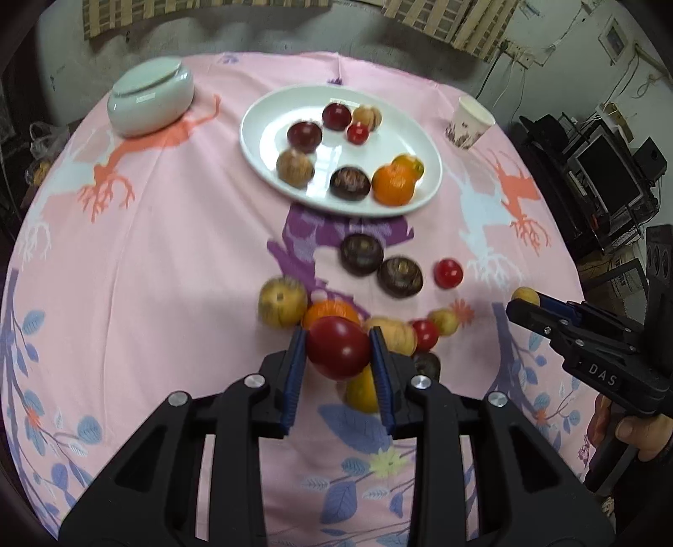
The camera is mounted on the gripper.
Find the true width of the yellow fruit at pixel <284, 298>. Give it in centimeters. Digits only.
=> 3.8
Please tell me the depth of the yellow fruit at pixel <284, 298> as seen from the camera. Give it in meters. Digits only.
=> 0.190
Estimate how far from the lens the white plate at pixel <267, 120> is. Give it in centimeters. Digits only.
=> 28.7
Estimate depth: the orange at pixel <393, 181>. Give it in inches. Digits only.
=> 9.8
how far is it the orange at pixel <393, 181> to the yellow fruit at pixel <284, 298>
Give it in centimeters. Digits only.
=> 16.0
